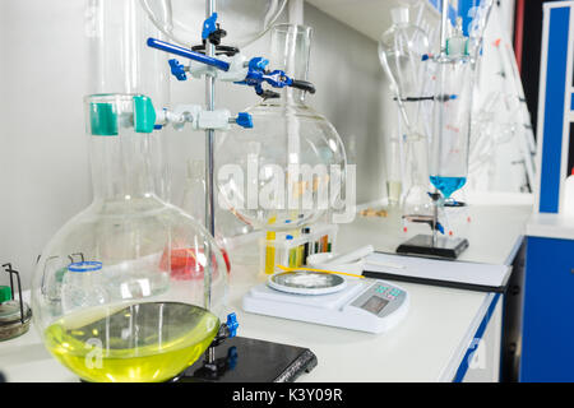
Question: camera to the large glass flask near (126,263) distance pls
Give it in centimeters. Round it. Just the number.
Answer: 80

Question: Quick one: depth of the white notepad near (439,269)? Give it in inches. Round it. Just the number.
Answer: 50

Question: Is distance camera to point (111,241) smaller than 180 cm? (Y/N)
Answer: Y

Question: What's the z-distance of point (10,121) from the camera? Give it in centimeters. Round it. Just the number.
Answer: 103

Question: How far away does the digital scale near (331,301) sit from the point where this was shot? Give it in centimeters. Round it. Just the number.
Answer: 104

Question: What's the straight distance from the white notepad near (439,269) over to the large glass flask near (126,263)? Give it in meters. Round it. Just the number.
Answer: 0.63

